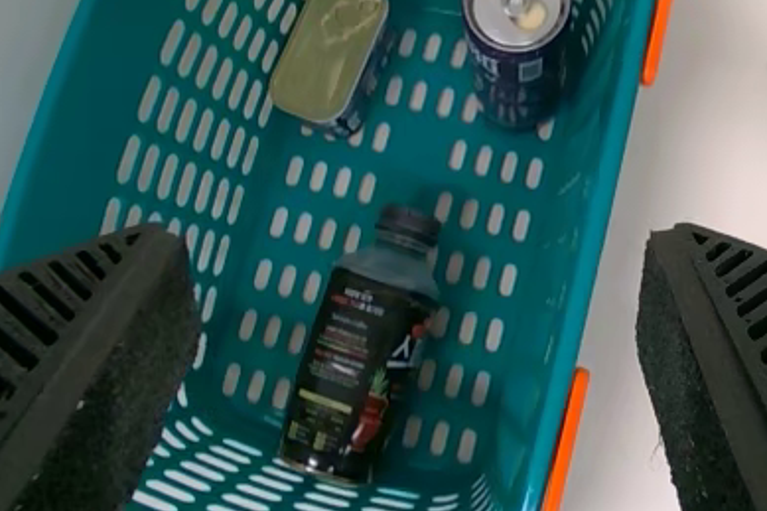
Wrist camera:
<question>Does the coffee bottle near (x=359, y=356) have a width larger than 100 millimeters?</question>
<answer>no</answer>
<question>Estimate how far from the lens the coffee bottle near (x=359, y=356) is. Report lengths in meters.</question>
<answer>roughly 0.441 meters</answer>
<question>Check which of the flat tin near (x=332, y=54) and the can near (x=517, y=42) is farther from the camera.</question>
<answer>the flat tin</answer>
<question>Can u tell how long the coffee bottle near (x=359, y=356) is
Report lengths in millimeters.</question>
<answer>roughly 160 millimeters</answer>
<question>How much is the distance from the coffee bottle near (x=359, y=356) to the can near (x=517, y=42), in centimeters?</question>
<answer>roughly 19.9 centimeters</answer>
